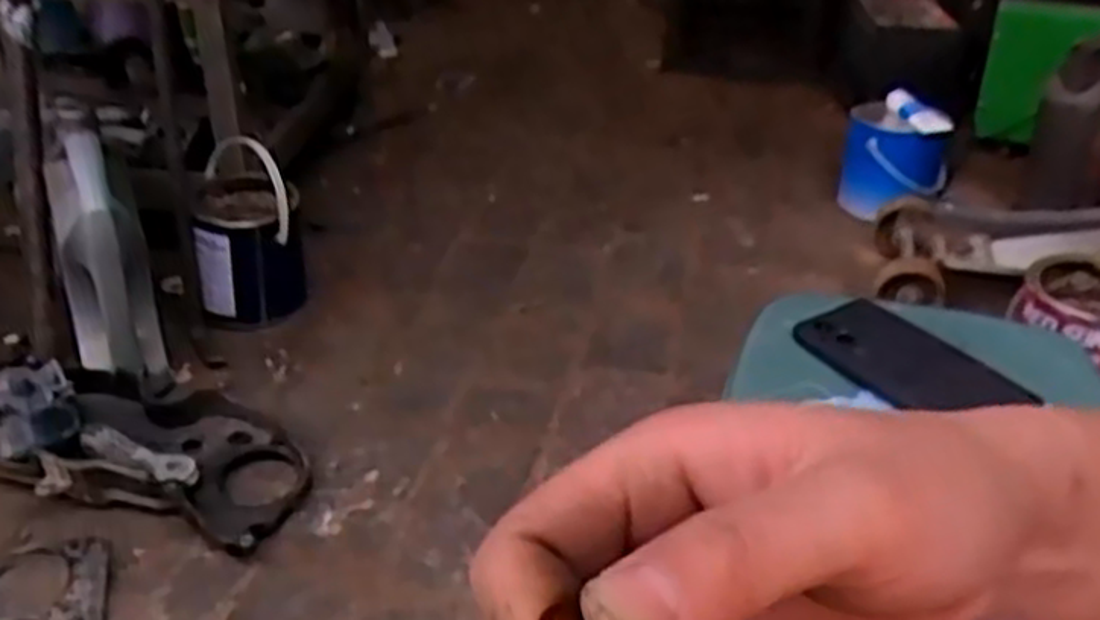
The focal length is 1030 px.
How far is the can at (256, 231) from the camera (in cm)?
136.7
